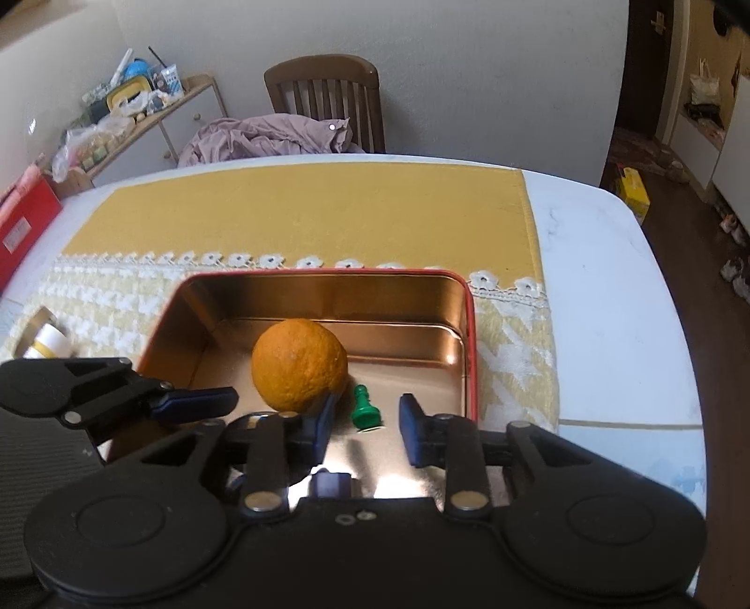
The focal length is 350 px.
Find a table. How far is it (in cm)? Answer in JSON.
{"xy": [609, 291], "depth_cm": 23.1}
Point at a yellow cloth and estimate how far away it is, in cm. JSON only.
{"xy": [300, 211], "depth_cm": 33.1}
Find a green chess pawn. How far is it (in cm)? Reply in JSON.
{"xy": [364, 410], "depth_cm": 18.3}
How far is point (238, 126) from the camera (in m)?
0.828
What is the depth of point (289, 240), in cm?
30.8
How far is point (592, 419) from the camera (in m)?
0.179
